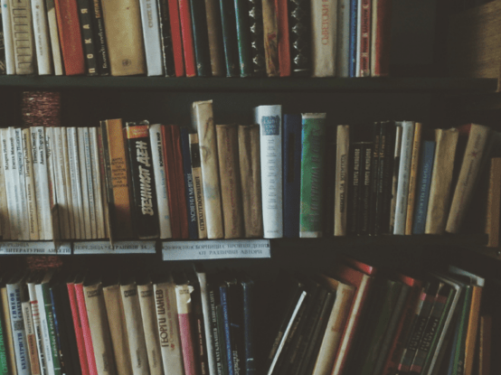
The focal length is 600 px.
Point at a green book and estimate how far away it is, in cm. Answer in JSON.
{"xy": [312, 174], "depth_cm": 103.4}
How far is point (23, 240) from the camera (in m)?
1.05
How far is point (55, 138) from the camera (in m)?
1.03
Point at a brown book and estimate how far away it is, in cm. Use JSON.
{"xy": [230, 180], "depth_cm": 103.4}
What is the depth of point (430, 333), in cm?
108.6
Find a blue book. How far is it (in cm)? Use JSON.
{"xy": [291, 173], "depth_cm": 103.8}
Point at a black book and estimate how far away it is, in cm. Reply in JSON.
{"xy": [142, 180], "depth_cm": 103.4}
